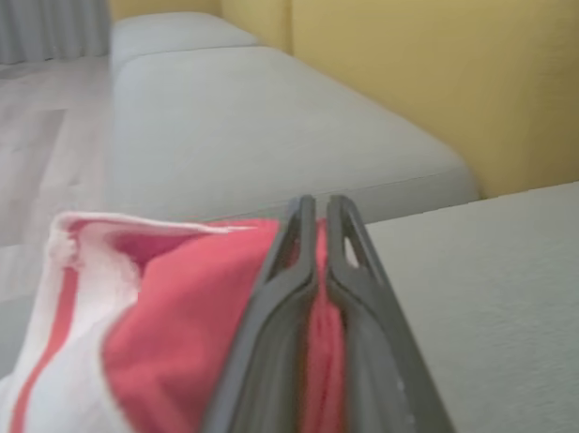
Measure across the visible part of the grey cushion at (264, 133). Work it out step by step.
Physical size ≈ 58.0 cm
Endpoints: (114, 133), (426, 133)
Apparent size = 426 − 114 = 312 px
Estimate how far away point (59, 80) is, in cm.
268.1
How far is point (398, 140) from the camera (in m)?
0.774
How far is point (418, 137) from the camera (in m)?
0.812
